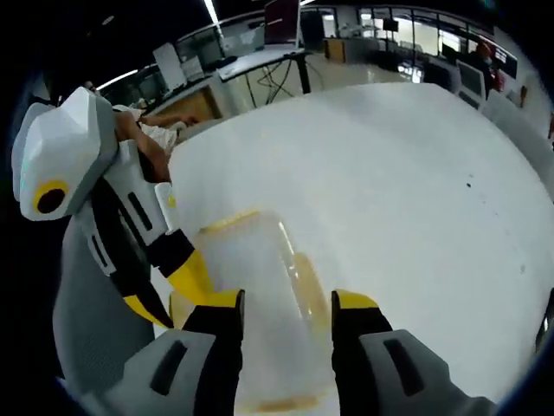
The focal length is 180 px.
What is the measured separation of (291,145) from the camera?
338mm

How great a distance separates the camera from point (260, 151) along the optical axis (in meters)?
0.35

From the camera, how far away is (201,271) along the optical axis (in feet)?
0.35

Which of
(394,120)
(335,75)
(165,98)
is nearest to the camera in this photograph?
(394,120)

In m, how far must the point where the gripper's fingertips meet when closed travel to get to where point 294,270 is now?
0.08

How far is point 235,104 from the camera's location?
6.135ft

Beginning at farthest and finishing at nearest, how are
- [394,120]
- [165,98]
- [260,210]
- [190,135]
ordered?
[165,98], [190,135], [394,120], [260,210]

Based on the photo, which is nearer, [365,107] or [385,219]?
[385,219]

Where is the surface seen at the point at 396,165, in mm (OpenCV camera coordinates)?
(186, -75, 257)

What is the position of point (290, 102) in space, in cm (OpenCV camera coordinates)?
(1.7, -31.5, 46.8)

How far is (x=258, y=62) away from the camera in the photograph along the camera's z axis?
0.40 m

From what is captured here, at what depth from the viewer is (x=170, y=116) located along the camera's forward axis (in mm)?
827

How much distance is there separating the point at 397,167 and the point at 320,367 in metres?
0.30

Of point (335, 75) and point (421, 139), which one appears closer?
point (421, 139)

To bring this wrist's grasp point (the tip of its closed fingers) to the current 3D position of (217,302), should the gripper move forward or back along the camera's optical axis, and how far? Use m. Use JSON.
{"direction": "back", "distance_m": 0.042}

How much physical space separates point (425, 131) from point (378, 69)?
4233 mm

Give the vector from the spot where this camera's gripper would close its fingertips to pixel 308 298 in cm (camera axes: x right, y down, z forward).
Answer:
(1.5, 4.0, 5.4)

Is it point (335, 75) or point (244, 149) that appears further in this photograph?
point (335, 75)

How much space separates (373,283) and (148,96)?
3.63m

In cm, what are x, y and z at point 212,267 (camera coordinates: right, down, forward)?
(-9.8, 7.7, 22.7)

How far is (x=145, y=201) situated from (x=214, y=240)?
17.5 cm

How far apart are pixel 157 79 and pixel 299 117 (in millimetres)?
3390

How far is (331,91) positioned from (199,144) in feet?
1.42

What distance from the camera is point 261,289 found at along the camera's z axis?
19.8 centimetres

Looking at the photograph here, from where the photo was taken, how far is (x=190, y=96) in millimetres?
1440

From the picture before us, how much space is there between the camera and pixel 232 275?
21.5 centimetres

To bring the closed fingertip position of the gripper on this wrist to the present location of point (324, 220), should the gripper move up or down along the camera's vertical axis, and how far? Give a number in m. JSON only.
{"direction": "up", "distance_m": 0.043}
